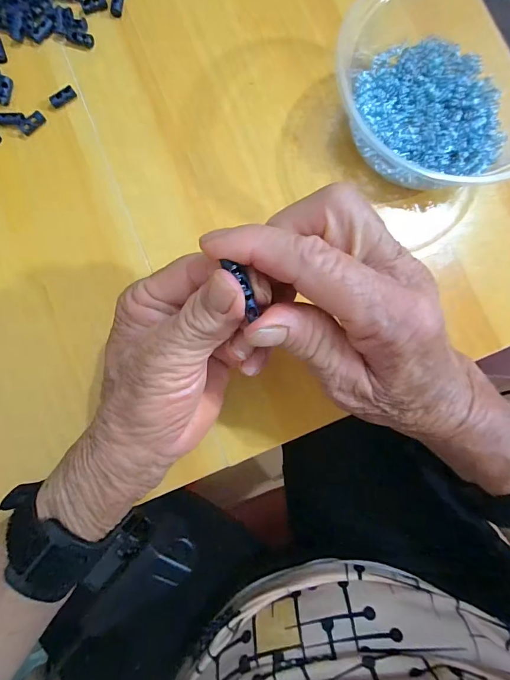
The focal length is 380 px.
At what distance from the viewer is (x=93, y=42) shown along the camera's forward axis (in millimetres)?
261

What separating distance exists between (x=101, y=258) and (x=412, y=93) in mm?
238

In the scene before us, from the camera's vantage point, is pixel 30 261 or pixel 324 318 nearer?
pixel 324 318

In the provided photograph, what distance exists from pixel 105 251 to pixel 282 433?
0.557 ft

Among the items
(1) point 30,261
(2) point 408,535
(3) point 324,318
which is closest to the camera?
(3) point 324,318

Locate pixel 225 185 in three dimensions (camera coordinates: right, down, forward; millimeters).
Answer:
(-20, -108, 255)

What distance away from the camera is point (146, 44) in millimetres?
260

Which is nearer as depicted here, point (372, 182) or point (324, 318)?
point (324, 318)

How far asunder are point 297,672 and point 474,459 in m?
0.176

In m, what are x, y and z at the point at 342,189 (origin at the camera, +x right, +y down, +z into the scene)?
(0.033, -0.057, 0.139)

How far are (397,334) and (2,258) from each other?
0.254 metres

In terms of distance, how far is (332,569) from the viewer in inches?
11.54

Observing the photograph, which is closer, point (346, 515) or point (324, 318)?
point (324, 318)

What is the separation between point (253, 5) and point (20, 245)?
241 mm

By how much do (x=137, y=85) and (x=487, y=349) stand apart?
0.304 metres

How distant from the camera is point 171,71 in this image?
25.9 cm

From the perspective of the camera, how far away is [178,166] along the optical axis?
25.5cm

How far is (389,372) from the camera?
0.494ft

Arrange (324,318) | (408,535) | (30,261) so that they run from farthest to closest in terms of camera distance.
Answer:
(408,535)
(30,261)
(324,318)

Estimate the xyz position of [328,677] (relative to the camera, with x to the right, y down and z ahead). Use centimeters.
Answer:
(4.4, 20.3, 24.3)

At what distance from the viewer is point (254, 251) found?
0.457ft

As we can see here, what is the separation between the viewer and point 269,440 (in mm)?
253

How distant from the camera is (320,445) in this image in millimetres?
397
